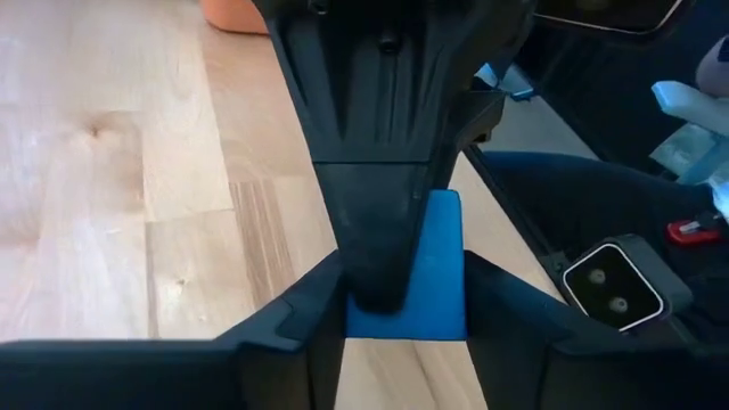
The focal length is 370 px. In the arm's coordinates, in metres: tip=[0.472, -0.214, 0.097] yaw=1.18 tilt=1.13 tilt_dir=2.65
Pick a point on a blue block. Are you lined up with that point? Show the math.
Blue block: at (431, 317)
Where the gripper would land if it went straight down: (401, 273)
Error right in the image ≈ 0.003 m
Error up in the image ≈ -0.019 m
Image right, in the arm's axes = (cos(yaw), sin(yaw)) = (cos(1.18), sin(1.18)) = (0.381, 0.925)
Image up, in the arm's axes = (-sin(yaw), cos(yaw)) = (-0.925, 0.381)
Move = error right × image right + error up × image up = 0.003 × (0.381, 0.925) + (-0.019) × (-0.925, 0.381) = (0.019, -0.004) m
Target = tip + move = (0.472, -0.214) + (0.019, -0.004) = (0.491, -0.218) m
Length of the move = √(0.019² + (-0.004)²) = 0.019 m
Lined up (within 0.02 m)? 0.019 < 0.02, so yes
